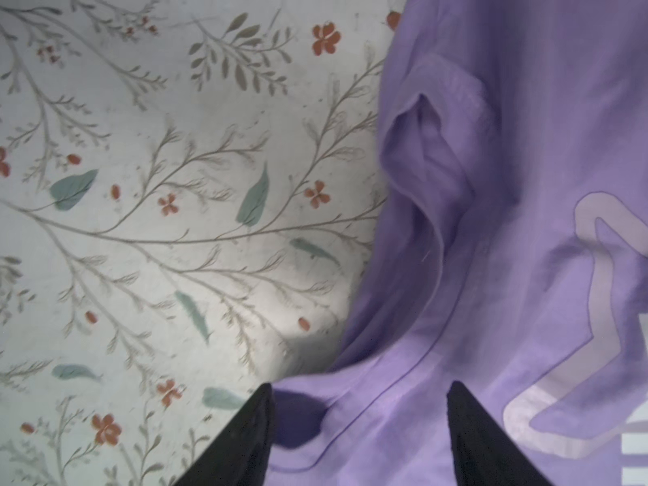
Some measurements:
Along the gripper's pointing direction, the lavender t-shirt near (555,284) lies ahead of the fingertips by 0.048 meters.
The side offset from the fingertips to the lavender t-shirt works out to 0.097 meters right.
